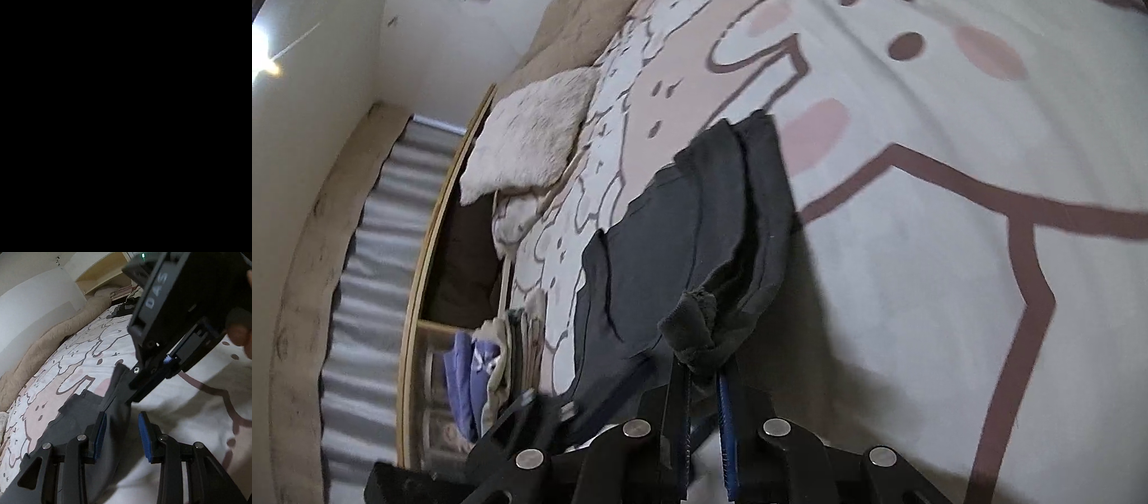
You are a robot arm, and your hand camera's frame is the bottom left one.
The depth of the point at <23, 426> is 30.1 centimetres.
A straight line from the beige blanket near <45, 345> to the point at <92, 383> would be 79.5 centimetres long.
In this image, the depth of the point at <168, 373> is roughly 10.9 centimetres.
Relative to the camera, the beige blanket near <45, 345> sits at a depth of 78.2 centimetres.
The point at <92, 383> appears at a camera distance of 29.5 centimetres.
